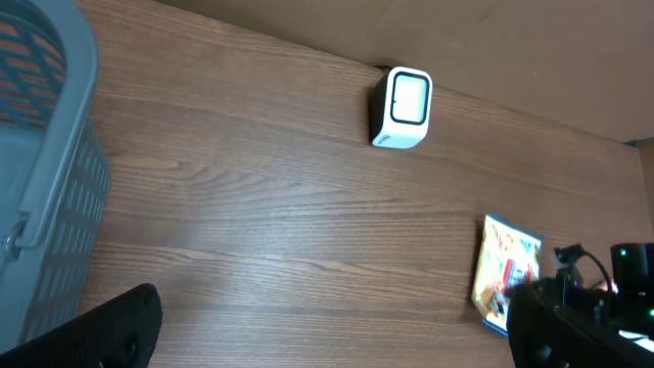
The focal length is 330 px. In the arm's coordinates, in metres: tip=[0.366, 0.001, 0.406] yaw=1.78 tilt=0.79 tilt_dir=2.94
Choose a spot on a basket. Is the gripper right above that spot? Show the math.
Basket: pixel (53, 158)
Going straight down, the gripper lands at: (217, 275)
Offset right in the picture ~ -0.119 m
Offset up in the picture ~ 0.070 m
Picture right, in the arm's axes = (cos(yaw), sin(yaw)) = (cos(1.78), sin(1.78)) = (-0.208, 0.978)
Picture up, in the arm's axes = (-sin(yaw), cos(yaw)) = (-0.978, -0.208)
Move = offset right * picture right + offset up * picture up = -0.119 * (-0.208, 0.978) + 0.070 * (-0.978, -0.208) = (-0.044, -0.131) m
New position = tip + move = (0.366, 0.001) + (-0.044, -0.131) = (0.322, -0.130) m
Distance to move = sqrt((-0.044)**2 + (-0.131)**2) = 0.138 m
Lined up (within 0.02 m)? 0.138 >= 0.02, so no
